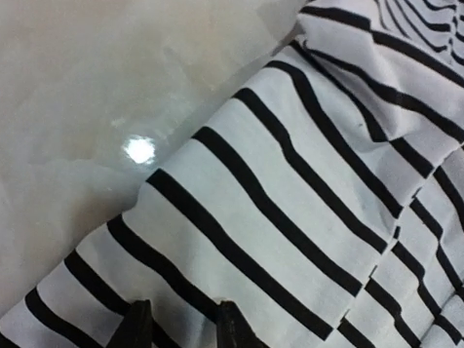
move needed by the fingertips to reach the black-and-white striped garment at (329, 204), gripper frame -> right 4.8 cm / up 2.6 cm / forward 2.3 cm
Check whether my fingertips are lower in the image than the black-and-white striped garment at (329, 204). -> yes
